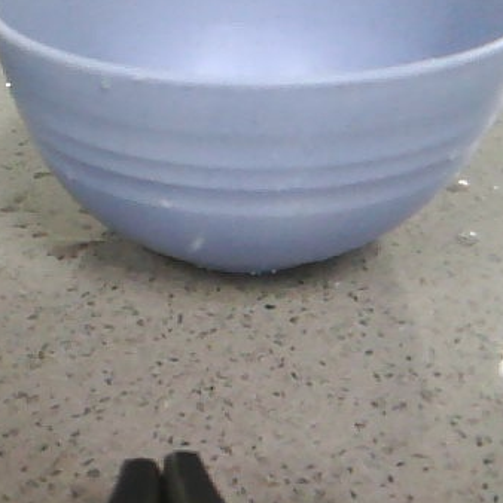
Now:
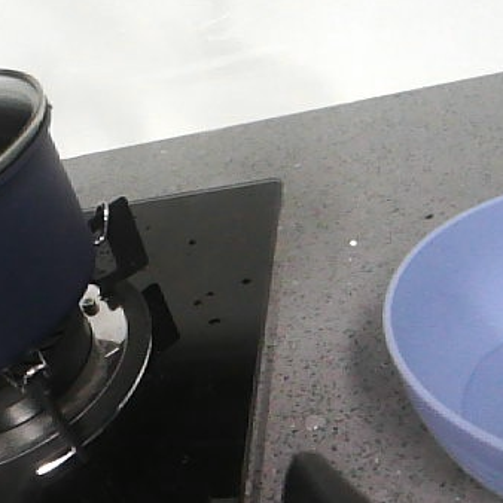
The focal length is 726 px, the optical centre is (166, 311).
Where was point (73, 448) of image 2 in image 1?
out of view
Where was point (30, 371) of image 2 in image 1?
out of view
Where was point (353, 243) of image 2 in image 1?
hidden
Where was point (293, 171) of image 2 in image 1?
out of view
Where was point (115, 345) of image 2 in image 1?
out of view
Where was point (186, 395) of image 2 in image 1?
out of view
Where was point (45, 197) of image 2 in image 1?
out of view
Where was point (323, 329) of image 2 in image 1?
out of view
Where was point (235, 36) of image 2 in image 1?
out of view
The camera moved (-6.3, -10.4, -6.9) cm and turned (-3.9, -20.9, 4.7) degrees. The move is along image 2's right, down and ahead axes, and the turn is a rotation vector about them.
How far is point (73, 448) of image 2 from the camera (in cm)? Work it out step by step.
In image 1: out of view, so can't triangulate
Depth by eye ≈ 35.3 cm
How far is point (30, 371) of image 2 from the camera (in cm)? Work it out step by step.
In image 1: out of view, so can't triangulate
Depth by eye ≈ 32.0 cm
